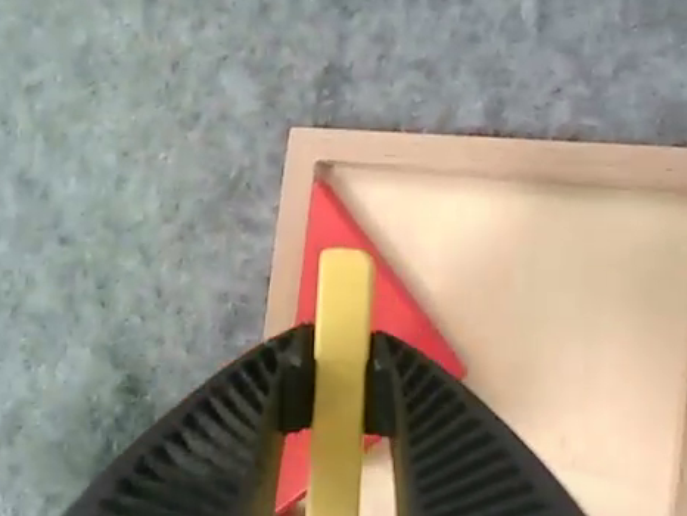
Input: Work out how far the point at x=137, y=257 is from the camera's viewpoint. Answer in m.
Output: ~0.231 meters.
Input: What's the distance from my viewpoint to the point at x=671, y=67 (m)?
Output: ~0.170 meters.
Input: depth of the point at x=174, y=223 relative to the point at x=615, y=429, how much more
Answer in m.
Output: ~0.057 meters.
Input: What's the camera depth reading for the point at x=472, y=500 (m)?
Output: ~0.089 meters.
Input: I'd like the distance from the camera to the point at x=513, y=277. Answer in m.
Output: ~0.179 meters.
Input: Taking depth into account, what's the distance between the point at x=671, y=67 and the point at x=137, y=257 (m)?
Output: ~0.173 meters.
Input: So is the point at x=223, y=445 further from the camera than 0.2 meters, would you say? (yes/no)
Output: No.
